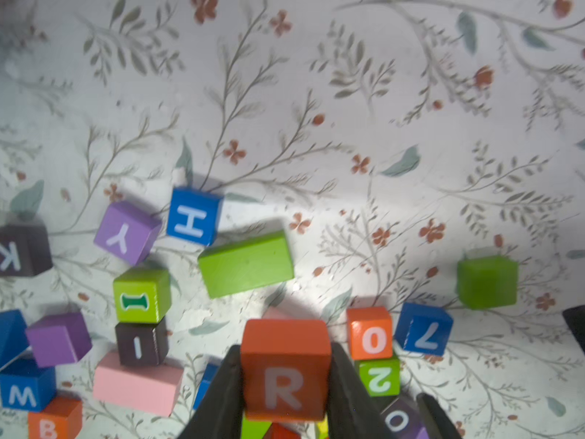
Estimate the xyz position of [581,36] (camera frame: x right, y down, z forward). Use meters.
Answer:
(0.181, -0.106, 0.154)

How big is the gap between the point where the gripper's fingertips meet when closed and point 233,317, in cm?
10.4

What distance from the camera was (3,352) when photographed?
171 millimetres

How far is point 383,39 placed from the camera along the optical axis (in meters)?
0.153

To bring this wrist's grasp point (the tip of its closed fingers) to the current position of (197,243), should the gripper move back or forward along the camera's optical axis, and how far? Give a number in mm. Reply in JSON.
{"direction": "forward", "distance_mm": 67}

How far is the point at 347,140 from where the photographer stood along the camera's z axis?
16.4 cm

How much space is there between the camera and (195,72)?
0.154 metres

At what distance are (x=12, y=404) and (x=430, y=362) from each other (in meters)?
0.326

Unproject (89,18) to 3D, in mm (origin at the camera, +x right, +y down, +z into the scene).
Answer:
(-123, -115, 147)

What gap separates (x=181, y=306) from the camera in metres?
0.185

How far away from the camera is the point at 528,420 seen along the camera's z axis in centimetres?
21.2

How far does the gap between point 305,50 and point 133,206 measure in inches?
5.85

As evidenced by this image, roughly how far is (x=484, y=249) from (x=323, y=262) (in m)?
0.118

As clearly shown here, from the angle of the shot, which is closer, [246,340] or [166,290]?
[246,340]

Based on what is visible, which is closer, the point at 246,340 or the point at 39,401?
the point at 246,340

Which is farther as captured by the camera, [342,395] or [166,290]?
[166,290]

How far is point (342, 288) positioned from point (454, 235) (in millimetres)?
88

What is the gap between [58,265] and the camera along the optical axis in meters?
0.178

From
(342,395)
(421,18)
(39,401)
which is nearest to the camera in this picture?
(342,395)

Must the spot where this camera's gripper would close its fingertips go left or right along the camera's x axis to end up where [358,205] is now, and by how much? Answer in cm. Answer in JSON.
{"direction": "right", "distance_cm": 4.6}

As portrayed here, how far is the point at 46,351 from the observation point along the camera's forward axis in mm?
175

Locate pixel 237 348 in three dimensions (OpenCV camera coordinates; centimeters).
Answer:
(-2.0, 4.5, 9.1)

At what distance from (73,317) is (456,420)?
31.7 centimetres

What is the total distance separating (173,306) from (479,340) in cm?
23.9

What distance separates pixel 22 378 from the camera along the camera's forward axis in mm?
180

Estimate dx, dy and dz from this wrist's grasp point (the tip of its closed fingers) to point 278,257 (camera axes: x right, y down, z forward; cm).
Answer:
(-0.9, -2.6, 6.9)

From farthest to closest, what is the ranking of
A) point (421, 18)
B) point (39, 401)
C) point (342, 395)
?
point (39, 401) → point (421, 18) → point (342, 395)
